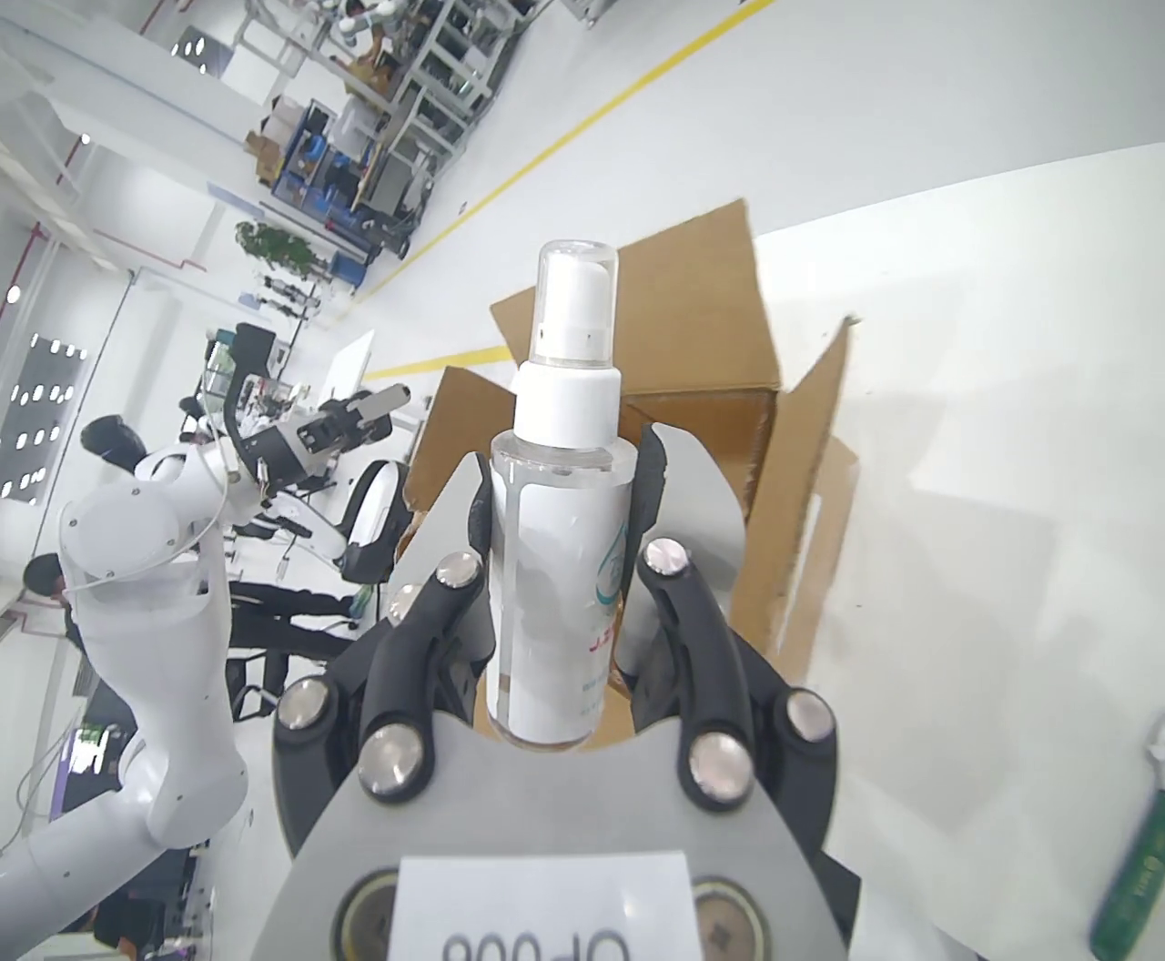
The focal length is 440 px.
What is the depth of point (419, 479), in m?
0.458
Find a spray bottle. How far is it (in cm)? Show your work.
Pixel: (564, 469)
Edge pixels: (494, 494), (629, 496)
Size in pixels = √((629 - 494)² + (496 - 494)²) = 135 px
True size ≈ 3.4 cm
Depth = focal length × true size / size in pixels = 440 × 3.4 / 135 = 11.1 cm
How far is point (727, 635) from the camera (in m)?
0.074
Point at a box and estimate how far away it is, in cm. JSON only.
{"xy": [693, 345], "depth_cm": 32.1}
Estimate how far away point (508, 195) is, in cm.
320.0
